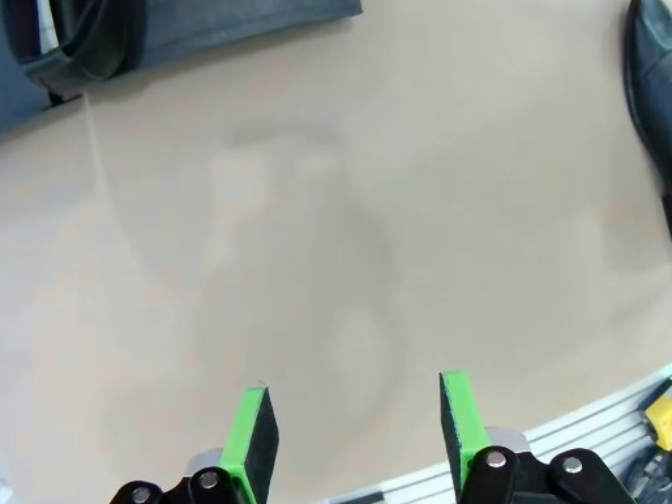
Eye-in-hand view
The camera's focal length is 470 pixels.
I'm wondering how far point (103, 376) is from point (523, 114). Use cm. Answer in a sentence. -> It comes to 42.9 centimeters.
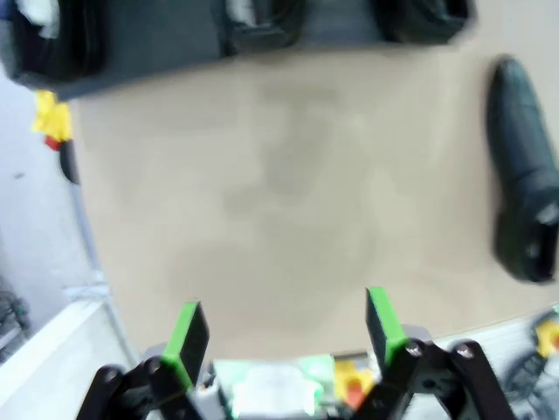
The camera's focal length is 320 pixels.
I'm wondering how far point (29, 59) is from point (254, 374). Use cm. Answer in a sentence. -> It comes to 62.5 centimeters.
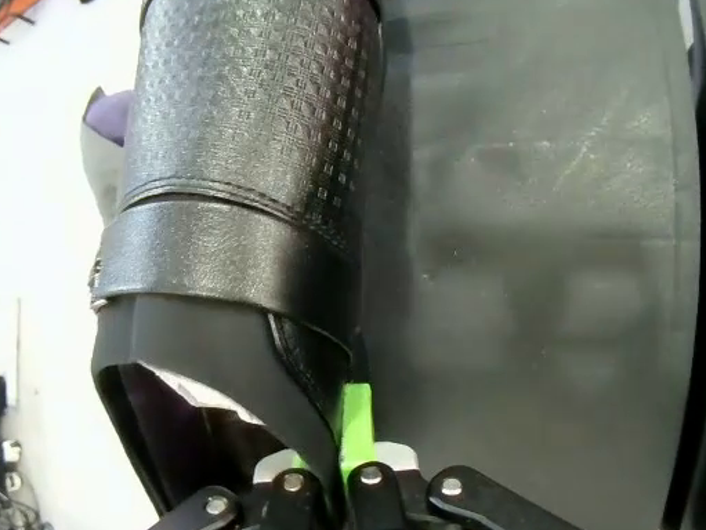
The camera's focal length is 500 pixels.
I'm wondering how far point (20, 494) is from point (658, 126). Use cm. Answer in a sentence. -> It comes to 260.9 centimeters.
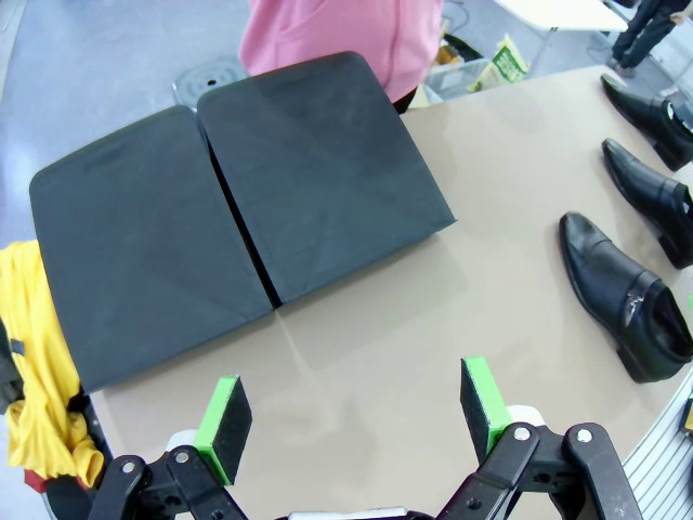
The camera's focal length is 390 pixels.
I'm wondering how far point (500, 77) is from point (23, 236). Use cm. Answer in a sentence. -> It comes to 239.9 centimeters.
